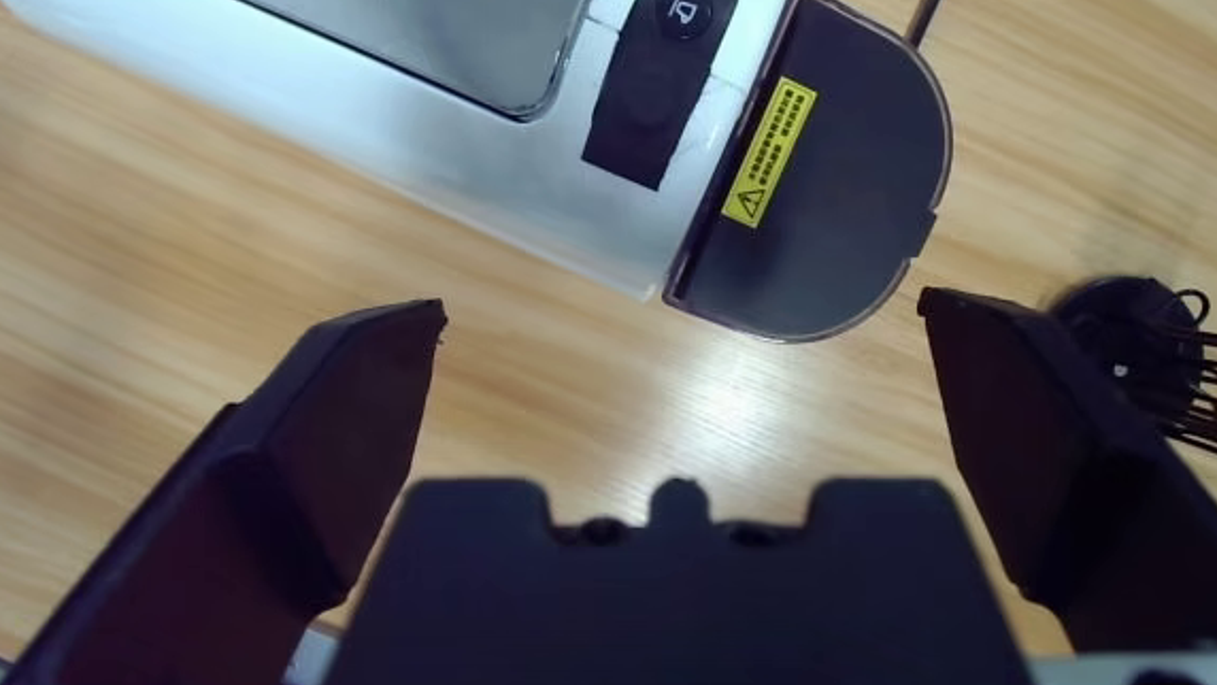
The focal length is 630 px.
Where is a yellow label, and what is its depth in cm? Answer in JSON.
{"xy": [769, 152], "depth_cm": 19.6}
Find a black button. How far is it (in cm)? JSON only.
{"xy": [684, 9], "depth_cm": 13.9}
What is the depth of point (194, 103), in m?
0.340
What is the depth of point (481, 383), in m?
0.370
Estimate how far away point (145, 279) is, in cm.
35.2
